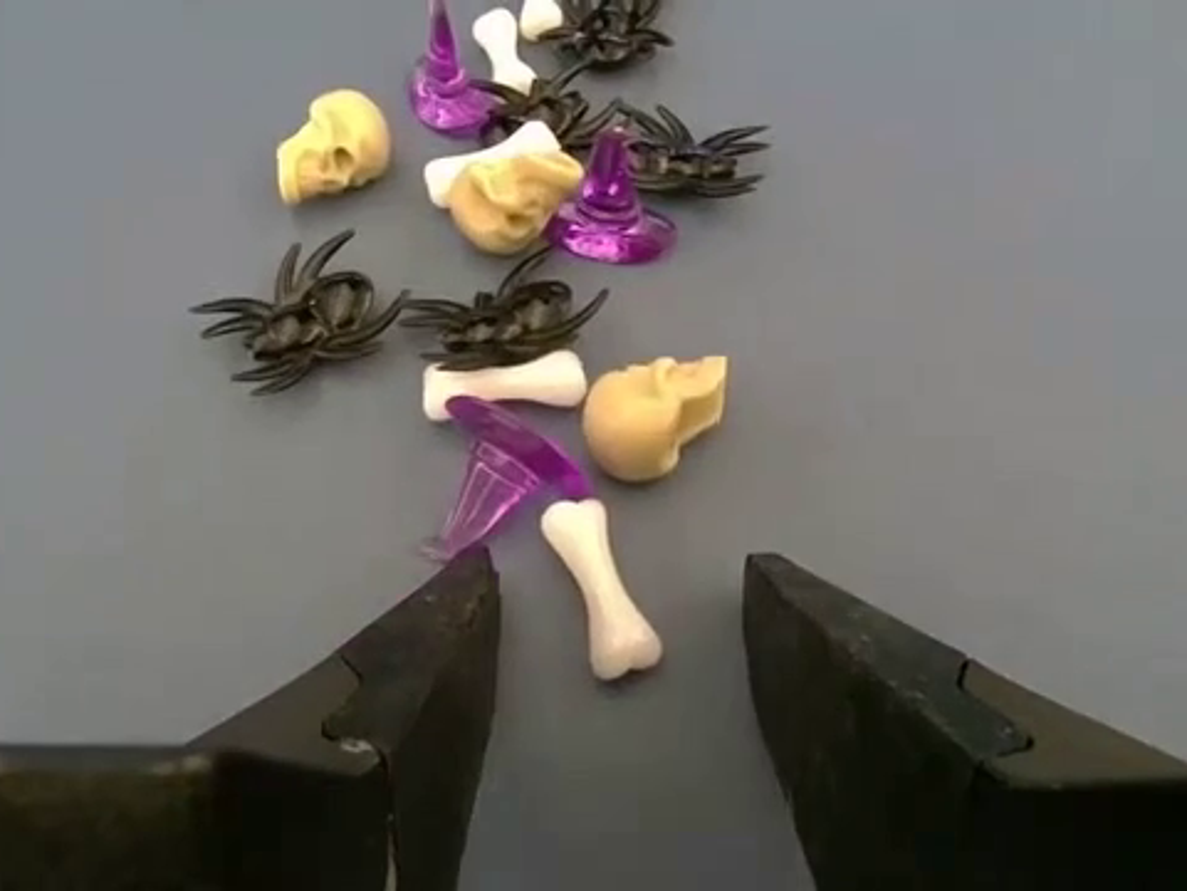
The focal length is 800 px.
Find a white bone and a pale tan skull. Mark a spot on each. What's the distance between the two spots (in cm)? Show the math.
White bone: pixel (626, 644), depth ≈ 10.4 cm
Pale tan skull: pixel (335, 157), depth ≈ 14.3 cm
Gap across the image ≈ 9.1 cm
Depth gap = 14.3 − 10.4 = 3.9 cm
Straight-line distance = √(gap across the image² + depth gap²) = √(9.1² + 3.9²) = 9.9 cm
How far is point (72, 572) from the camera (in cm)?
11.4
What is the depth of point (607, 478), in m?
0.119
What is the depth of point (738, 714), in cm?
10.4
